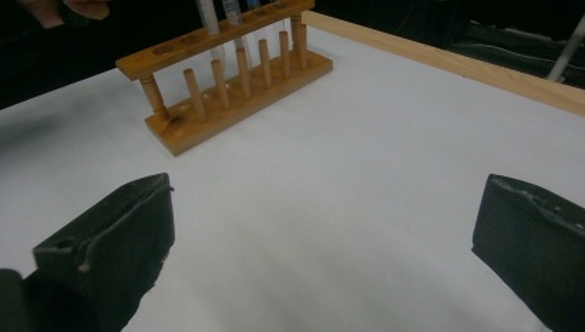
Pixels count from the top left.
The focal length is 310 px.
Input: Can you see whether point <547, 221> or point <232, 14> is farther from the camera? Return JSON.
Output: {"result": "point <232, 14>"}
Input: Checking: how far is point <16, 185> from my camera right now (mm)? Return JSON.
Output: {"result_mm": 301}
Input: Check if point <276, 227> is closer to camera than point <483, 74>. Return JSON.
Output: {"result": true}
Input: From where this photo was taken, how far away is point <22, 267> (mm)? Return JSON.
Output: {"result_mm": 237}
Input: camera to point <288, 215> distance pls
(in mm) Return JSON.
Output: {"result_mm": 257}
